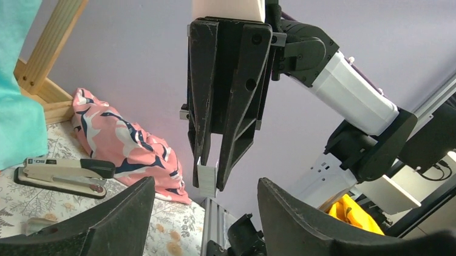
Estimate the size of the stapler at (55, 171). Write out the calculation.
Physical size ≈ 13.6 cm
Endpoints: (24, 166), (105, 180)
Size in pixels = √((105 − 24)² + (180 − 166)²) = 82 px
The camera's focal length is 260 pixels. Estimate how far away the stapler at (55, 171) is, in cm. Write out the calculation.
Depth = focal length × physical size / size in pixels = 260 × 13.6 / 82 = 43.1 cm
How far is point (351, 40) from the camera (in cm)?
68.0
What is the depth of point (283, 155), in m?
0.790
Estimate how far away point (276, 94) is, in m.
0.730
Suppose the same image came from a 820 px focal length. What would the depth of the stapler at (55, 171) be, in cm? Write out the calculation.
Depth = focal length × physical size / size in pixels = 820 × 13.6 / 82 = 136.0 cm
